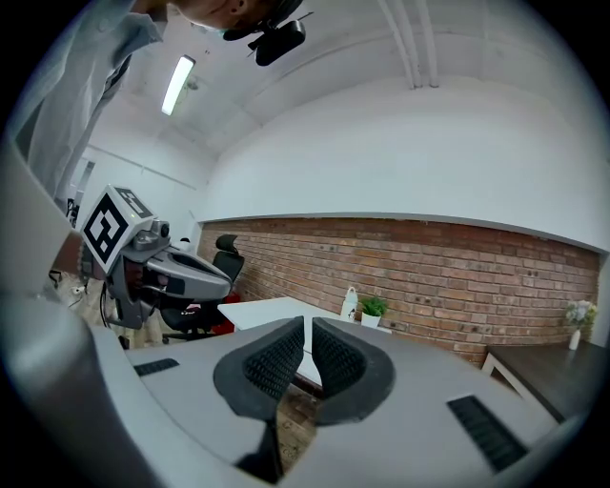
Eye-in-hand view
[request] I'm trying to figure out how much farther back the point at x=282, y=222 is than the point at x=203, y=272. Any idea? Report lengths in centimeters. Spell it out.
[reply] one hundred twenty-seven centimetres
[request] From the camera's point of view, is the point at x=416, y=152 or the point at x=228, y=196 farther away?
[reply] the point at x=228, y=196
[request] Is the point at x=303, y=140 more than 70 centimetres from where the picture was taken? Answer yes or no.
[reply] yes
[request] How much extra distance from the camera does the point at x=284, y=228 have compared with the point at x=296, y=275? Report lengths in centimeters. Spell it out.
[reply] twenty centimetres
